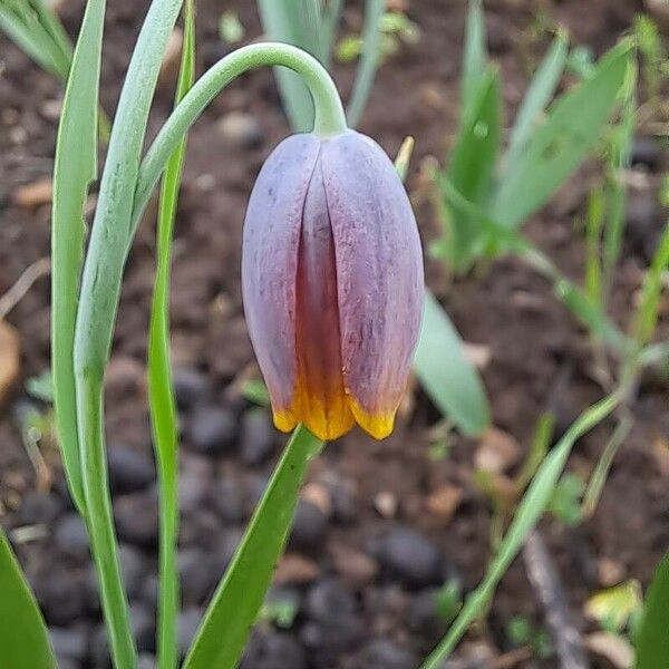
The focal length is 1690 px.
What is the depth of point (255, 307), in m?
0.148
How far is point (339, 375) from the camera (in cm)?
14.9
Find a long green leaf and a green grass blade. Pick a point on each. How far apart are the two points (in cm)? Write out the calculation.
Long green leaf: pixel (252, 563), depth ≈ 16.2 cm
Green grass blade: pixel (521, 526), depth ≈ 18.2 cm
Offset in the image plane ≈ 2.8 cm
Depth offset = 18.2 − 16.2 = 2.0 cm
Distance = √(offset in the image plane² + depth offset²) = √(2.8² + 2.0²) = 3.4 cm
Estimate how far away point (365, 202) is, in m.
0.144
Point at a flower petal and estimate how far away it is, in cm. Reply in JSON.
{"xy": [374, 275], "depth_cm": 14.5}
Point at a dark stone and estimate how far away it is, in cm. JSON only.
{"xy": [410, 558], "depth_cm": 23.6}
